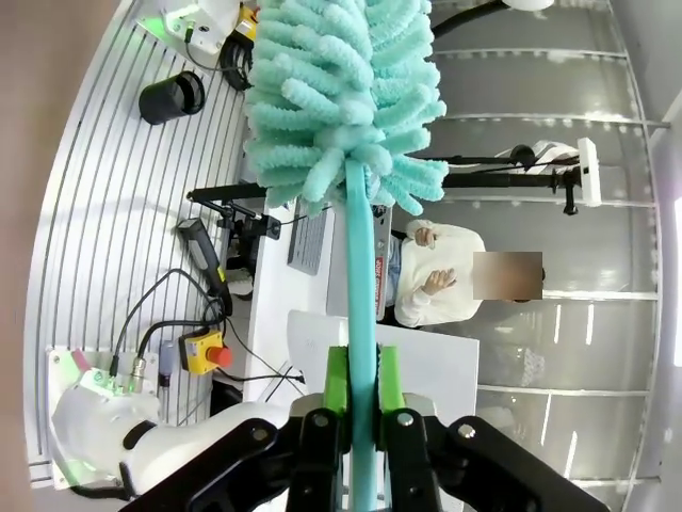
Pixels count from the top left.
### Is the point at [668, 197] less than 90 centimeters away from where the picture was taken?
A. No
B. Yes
A

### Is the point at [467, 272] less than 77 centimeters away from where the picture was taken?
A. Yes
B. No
B

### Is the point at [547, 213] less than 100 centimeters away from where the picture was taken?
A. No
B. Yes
A

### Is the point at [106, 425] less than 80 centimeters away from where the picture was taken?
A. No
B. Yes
B

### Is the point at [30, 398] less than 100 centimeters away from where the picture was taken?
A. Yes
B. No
A

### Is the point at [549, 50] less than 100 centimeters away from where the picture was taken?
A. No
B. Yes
A

